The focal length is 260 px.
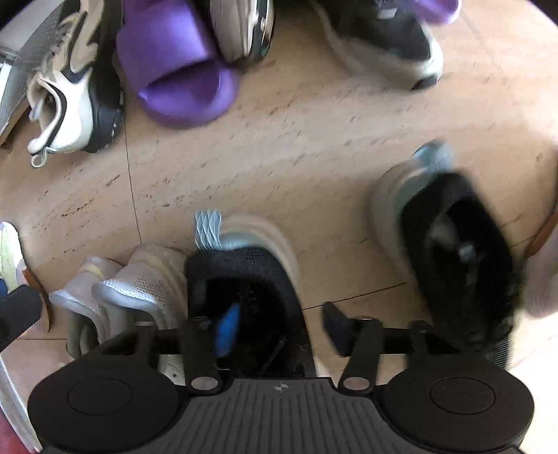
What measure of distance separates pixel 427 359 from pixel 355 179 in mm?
176

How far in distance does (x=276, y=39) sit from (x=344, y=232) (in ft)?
0.67

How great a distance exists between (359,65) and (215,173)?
0.544 feet

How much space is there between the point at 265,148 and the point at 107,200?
0.19 metres

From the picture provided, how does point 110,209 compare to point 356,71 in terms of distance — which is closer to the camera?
point 356,71

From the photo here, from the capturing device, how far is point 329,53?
19.6 cm

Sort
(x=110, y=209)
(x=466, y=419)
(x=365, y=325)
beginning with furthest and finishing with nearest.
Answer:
1. (x=110, y=209)
2. (x=365, y=325)
3. (x=466, y=419)

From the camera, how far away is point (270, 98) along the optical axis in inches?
8.27

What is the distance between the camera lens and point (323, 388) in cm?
5.5

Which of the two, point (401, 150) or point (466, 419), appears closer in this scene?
point (466, 419)

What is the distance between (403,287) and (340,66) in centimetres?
21.7

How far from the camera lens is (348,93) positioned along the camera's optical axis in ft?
0.66

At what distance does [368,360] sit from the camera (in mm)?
66

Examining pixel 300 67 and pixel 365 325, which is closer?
pixel 365 325

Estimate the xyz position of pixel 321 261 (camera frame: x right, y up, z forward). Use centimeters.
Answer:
(3.6, -1.3, 22.5)

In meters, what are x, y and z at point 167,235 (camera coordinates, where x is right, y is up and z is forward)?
(-0.111, 0.010, 0.241)

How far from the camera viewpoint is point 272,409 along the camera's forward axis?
0.159 ft

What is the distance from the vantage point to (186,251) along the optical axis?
241 millimetres

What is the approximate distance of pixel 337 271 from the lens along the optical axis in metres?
0.22

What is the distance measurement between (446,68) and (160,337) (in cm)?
31.9

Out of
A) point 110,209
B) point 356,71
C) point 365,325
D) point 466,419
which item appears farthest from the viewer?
point 110,209

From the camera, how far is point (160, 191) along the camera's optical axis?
0.24 metres

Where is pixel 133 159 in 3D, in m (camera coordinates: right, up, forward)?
(-0.158, 0.092, 0.236)
